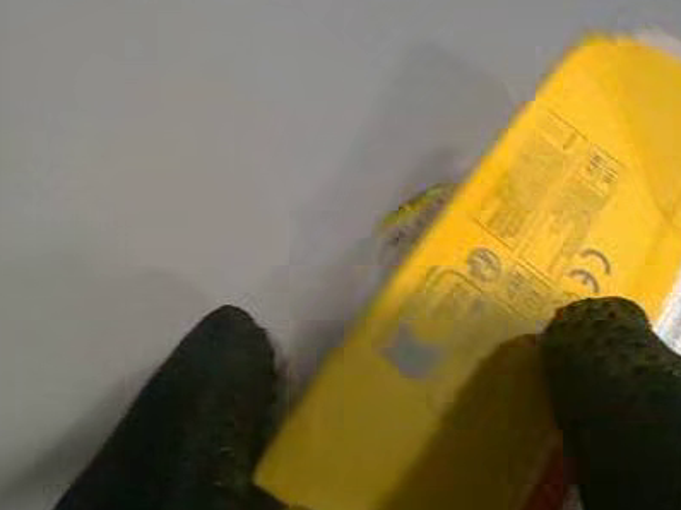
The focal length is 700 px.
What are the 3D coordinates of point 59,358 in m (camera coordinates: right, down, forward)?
(-0.044, 0.016, 0.108)

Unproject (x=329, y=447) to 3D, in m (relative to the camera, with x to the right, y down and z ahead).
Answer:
(-0.001, 0.026, 0.092)

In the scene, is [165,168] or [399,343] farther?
[165,168]

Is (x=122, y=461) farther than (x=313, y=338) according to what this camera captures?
No

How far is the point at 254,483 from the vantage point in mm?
87

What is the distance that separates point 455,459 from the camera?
0.095 m

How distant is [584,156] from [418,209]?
0.105 ft

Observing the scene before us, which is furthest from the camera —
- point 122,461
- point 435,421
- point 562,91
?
point 562,91

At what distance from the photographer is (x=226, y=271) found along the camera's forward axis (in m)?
0.122

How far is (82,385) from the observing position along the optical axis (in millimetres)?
105

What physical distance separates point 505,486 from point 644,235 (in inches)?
2.05

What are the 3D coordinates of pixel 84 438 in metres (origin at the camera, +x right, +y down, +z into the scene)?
(-0.037, 0.027, 0.100)

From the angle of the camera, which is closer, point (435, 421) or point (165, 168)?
point (435, 421)

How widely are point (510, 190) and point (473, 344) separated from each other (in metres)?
0.029

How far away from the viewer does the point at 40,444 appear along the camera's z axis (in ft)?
0.328

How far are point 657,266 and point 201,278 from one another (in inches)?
3.07

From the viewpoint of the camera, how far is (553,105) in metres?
0.126

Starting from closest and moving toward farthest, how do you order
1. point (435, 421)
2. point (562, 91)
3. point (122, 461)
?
point (122, 461)
point (435, 421)
point (562, 91)

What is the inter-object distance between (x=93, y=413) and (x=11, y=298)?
2.6 cm

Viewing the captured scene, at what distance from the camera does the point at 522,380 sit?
0.335ft

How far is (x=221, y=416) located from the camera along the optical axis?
3.16 inches

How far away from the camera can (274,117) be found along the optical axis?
5.92 inches
